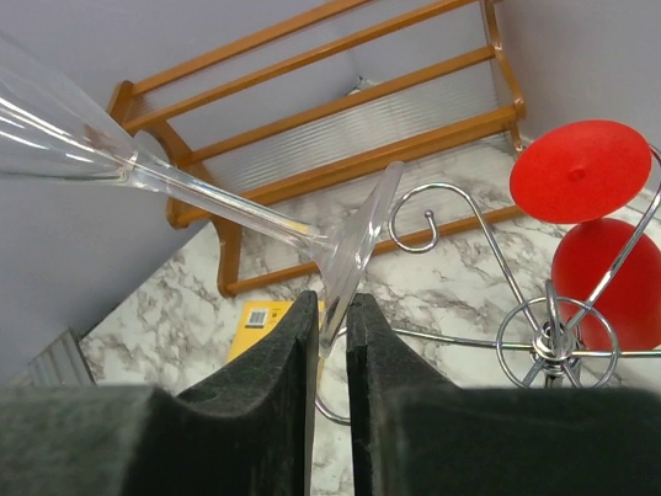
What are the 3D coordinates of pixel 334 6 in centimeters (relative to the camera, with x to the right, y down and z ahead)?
(0.5, -29.1, 57.8)

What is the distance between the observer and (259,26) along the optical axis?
2.775ft

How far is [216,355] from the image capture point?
2.421 ft

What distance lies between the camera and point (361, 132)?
0.88 meters

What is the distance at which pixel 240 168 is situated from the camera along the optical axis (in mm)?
841

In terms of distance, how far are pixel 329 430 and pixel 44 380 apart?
55.2 centimetres

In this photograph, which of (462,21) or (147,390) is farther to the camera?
(462,21)

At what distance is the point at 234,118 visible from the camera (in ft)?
2.93

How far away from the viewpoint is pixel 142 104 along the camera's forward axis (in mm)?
667

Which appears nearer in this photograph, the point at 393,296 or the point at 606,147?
the point at 606,147

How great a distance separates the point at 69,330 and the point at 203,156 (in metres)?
0.43

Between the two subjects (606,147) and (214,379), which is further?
(606,147)

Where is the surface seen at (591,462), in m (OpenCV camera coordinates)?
(0.017, 0.014, 0.031)

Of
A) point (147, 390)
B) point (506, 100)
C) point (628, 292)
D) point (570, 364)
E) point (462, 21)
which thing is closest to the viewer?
point (147, 390)

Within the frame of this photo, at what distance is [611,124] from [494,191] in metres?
0.44

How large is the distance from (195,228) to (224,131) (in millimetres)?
196

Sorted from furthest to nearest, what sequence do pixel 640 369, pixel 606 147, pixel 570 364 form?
pixel 640 369 > pixel 606 147 > pixel 570 364

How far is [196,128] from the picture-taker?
86.3cm

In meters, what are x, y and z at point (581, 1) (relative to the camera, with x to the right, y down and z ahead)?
(0.267, -0.262, 0.492)

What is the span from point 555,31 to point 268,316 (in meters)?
0.53

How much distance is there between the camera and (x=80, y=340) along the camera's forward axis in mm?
909

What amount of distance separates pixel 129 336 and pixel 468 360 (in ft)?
1.86

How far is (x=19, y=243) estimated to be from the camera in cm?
79.3
